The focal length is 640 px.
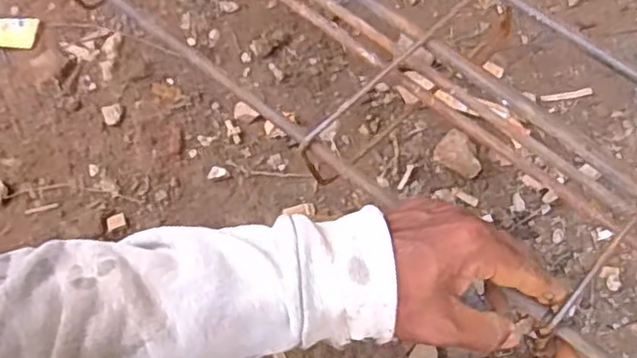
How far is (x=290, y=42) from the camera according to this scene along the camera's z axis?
682 mm

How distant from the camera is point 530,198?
585mm

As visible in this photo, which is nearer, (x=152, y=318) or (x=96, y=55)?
(x=152, y=318)

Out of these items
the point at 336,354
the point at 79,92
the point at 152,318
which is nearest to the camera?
the point at 152,318

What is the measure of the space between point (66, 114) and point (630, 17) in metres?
0.573

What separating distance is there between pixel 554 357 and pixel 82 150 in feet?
1.622

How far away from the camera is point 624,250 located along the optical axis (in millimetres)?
550

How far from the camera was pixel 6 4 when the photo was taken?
0.746 meters

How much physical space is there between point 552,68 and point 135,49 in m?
0.420

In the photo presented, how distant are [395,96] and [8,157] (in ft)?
1.243

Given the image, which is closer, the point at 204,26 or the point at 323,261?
the point at 323,261

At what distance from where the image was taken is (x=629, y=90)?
0.607 m

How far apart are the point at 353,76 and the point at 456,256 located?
1.182 ft

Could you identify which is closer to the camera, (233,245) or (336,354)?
(233,245)

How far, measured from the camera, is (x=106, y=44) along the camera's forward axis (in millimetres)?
705

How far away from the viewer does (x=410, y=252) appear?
338 millimetres

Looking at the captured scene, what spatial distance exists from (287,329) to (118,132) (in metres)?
0.388

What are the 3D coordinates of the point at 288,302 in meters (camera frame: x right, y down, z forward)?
(-0.014, 0.062, 0.325)

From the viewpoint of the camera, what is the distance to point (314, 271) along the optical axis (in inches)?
13.19

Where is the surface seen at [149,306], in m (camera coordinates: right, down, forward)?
(-0.080, 0.062, 0.325)

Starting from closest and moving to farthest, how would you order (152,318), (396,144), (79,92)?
1. (152,318)
2. (396,144)
3. (79,92)

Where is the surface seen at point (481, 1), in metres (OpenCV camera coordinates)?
(0.170, -0.184, 0.662)

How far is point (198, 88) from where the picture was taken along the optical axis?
684mm
